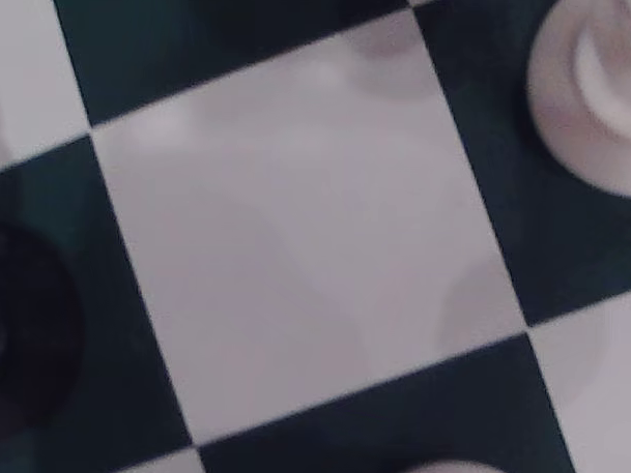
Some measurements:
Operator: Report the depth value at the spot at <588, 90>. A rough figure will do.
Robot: Around 11 centimetres
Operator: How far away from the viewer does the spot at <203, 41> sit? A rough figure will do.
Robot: Around 13 centimetres
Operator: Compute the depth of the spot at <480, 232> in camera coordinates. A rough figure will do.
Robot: Around 13 centimetres
